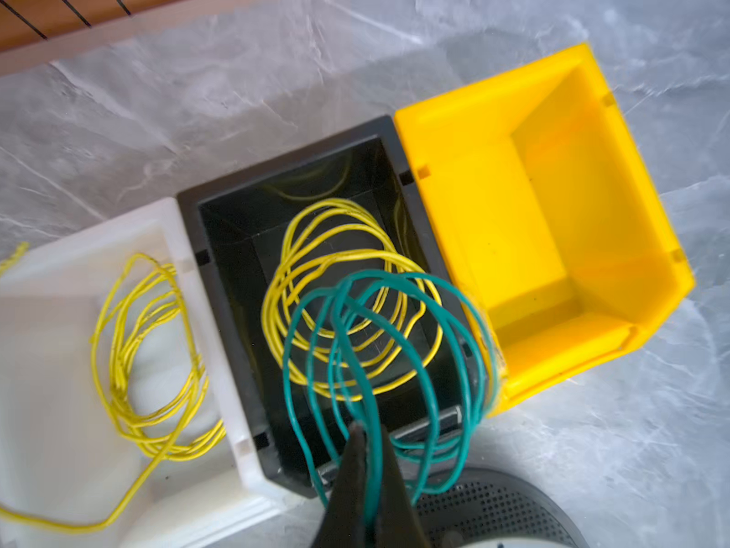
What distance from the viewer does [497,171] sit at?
0.791 ft

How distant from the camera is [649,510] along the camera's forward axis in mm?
230

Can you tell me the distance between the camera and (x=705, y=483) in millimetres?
232

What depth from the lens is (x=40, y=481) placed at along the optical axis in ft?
0.528

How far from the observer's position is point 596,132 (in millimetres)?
175

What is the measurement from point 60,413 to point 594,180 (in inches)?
13.53

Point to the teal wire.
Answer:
(378, 276)

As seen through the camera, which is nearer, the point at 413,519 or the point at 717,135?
the point at 413,519

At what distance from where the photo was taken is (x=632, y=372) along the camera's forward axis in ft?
0.776

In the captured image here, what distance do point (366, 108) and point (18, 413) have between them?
27.6cm

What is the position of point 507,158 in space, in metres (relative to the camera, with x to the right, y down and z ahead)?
(0.114, -0.086, 0.242)

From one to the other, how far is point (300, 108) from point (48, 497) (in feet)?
0.887

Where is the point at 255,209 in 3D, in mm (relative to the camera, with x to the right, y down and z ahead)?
(-67, -36, 187)

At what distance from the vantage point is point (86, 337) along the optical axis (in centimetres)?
20.9

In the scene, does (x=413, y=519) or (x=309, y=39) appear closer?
(x=413, y=519)

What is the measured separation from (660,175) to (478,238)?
0.163 m

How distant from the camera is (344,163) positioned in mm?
176
